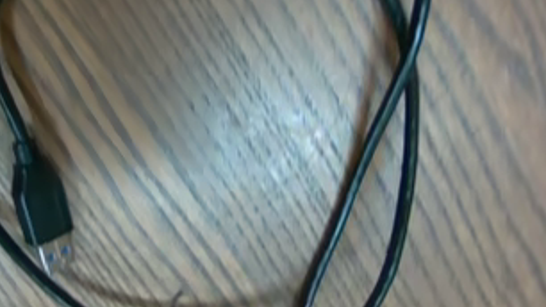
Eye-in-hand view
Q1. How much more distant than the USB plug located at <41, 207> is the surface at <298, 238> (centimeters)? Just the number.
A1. 3.6

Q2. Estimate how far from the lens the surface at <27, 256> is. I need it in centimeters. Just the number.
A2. 19.6

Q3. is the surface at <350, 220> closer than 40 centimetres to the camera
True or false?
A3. True.

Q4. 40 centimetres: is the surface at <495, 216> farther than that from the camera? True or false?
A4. False.

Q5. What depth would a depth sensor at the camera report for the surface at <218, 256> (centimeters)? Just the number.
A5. 21.3

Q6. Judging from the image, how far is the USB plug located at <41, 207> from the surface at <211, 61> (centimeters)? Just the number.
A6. 7.5

